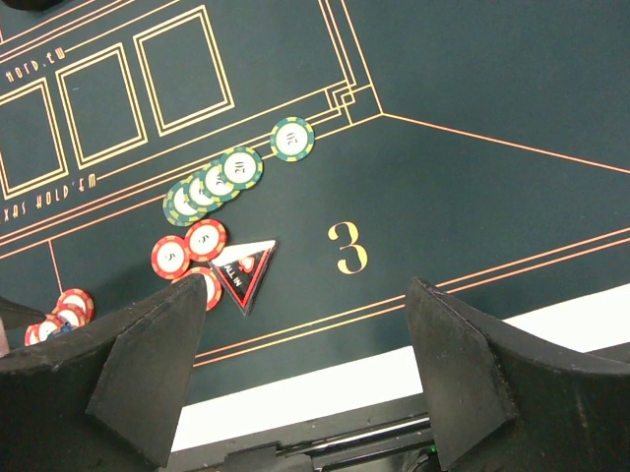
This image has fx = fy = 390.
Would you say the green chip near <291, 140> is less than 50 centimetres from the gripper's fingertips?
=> yep
